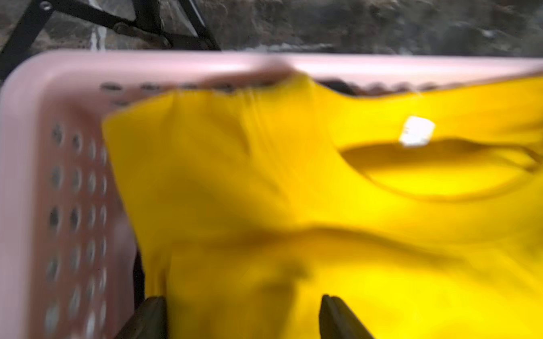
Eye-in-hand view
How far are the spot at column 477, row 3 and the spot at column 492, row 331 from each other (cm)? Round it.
approx. 26 cm
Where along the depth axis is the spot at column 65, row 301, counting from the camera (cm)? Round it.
approx. 10 cm
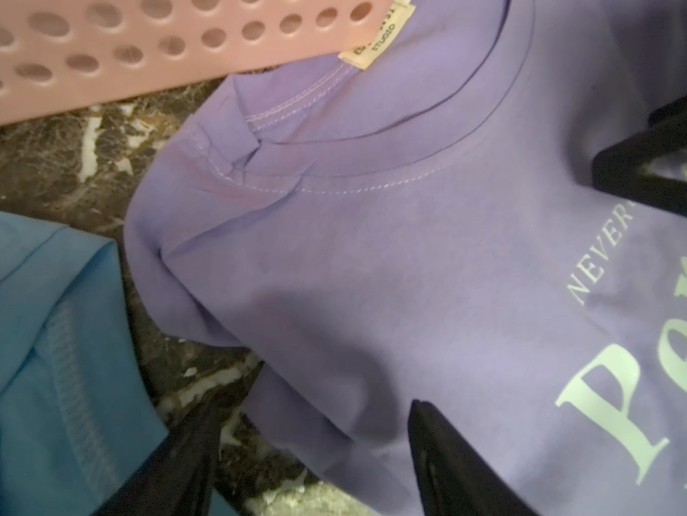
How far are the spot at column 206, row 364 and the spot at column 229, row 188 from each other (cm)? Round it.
approx. 6 cm
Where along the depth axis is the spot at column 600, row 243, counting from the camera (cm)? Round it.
approx. 14 cm
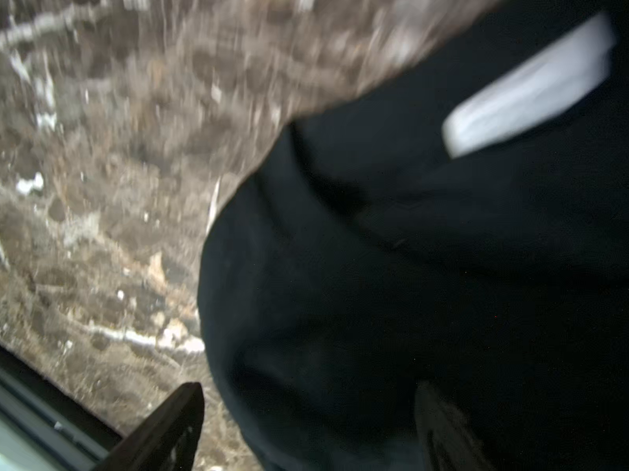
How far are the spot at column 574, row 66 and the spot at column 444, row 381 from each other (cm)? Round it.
approx. 10 cm
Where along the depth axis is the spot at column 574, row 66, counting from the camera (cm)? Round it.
approx. 8 cm
